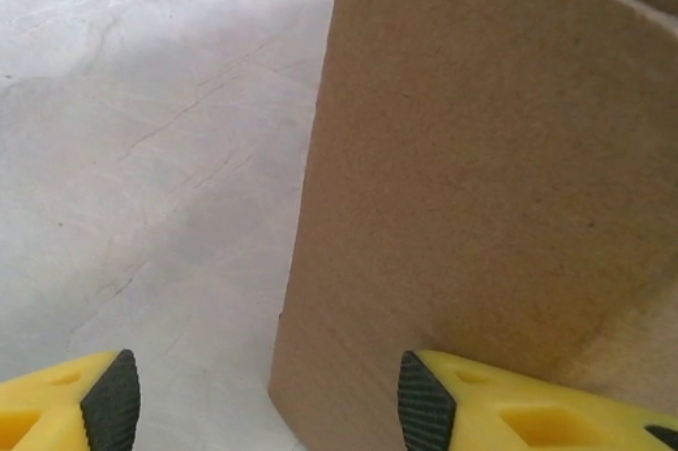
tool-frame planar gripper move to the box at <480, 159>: 3 cm to the right, 5 cm up
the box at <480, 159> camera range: 7 cm
